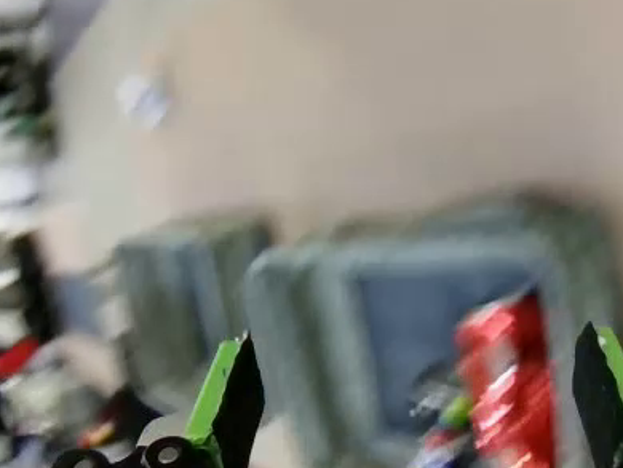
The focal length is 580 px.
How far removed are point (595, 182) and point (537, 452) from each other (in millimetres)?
174

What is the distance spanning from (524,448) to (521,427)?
15mm

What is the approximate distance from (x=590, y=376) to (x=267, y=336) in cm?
39.5

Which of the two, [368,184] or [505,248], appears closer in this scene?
[505,248]

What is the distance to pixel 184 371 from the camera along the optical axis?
2.684ft

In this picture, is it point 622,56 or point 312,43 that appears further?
point 312,43

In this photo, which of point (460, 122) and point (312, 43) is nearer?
point (460, 122)

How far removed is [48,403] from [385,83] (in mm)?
1938

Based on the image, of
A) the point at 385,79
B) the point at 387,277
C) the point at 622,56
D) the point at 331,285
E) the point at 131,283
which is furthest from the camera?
the point at 131,283

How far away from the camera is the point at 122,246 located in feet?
2.533

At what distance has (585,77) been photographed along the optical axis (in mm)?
305

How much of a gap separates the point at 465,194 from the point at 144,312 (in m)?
0.545

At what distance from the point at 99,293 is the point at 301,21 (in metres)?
1.448

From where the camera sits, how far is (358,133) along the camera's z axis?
0.472 metres

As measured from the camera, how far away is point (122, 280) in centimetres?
77.9

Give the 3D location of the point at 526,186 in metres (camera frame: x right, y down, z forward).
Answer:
(0.137, -0.030, 0.356)

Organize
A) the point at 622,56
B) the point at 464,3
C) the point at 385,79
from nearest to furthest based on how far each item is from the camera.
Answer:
the point at 622,56
the point at 464,3
the point at 385,79

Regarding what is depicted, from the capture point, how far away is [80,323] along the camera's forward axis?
6.390 ft

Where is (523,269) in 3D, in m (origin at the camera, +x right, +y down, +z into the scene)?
(0.137, 0.024, 0.363)

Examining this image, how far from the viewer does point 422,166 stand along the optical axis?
0.424 m

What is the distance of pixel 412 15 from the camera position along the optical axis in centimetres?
39.6

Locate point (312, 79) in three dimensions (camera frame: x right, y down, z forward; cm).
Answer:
(-0.1, -13.6, 50.3)

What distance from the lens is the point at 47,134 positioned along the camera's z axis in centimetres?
463.3
